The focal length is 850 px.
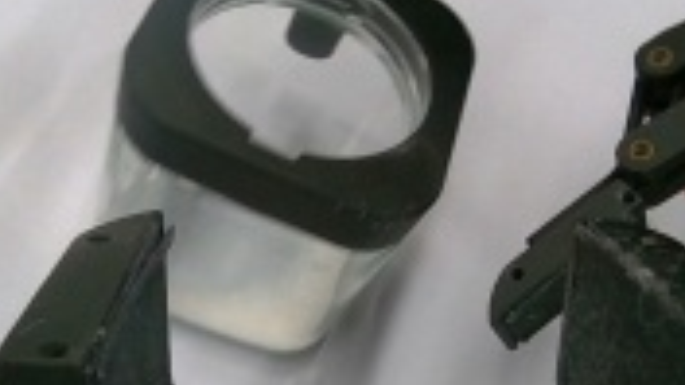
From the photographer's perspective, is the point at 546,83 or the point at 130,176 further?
the point at 546,83

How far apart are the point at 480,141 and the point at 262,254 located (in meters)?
0.133

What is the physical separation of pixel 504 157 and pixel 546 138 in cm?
2.4

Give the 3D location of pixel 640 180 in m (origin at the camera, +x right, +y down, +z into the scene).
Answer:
(0.063, -0.002, 0.185)

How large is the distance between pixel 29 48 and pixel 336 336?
13.4 centimetres

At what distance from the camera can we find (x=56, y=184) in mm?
245

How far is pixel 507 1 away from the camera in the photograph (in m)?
0.361

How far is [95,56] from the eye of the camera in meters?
0.275

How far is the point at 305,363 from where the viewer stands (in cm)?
24.3

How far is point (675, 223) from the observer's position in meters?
0.329

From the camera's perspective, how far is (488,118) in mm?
321

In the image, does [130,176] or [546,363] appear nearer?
[130,176]

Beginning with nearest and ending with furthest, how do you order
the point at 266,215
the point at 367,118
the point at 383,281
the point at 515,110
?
the point at 266,215, the point at 383,281, the point at 367,118, the point at 515,110

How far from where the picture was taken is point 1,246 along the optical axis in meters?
0.229

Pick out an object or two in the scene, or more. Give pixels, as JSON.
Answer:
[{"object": "jar", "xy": [297, 134]}]

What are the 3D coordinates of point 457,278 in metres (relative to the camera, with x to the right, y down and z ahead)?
(0.037, 0.028, 0.278)

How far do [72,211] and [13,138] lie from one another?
0.030 metres

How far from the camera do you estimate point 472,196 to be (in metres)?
0.299
